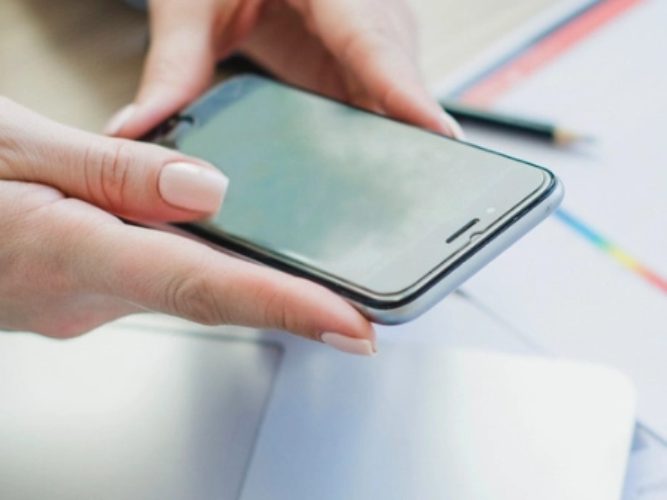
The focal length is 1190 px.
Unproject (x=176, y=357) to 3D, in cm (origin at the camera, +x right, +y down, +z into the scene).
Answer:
(-6, 4, 48)

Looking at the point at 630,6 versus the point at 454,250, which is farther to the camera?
the point at 630,6

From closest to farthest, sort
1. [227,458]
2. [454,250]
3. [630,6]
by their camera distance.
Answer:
1. [454,250]
2. [227,458]
3. [630,6]

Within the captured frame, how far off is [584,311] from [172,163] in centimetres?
17

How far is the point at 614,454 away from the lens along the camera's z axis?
42 centimetres

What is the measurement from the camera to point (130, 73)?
0.57 m

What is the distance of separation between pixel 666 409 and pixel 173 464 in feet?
0.60

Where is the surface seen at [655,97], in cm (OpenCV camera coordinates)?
(14, -7, 52)

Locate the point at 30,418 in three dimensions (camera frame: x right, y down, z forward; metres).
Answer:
(-0.11, 0.06, 0.47)

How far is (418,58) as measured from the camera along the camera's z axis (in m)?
0.55

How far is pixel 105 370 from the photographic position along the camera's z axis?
0.48 meters

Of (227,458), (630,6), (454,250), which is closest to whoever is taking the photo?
(454,250)

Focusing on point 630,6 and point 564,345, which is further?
point 630,6

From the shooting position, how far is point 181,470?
1.47ft

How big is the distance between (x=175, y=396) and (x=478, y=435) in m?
0.12

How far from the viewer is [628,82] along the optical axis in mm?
526

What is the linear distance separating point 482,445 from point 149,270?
136 mm

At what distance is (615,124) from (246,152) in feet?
0.56

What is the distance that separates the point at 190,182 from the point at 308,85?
0.14m

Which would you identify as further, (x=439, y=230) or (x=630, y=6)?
(x=630, y=6)

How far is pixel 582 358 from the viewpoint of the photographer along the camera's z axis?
1.49 feet

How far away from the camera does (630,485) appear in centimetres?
43

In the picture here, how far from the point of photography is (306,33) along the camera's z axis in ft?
1.75
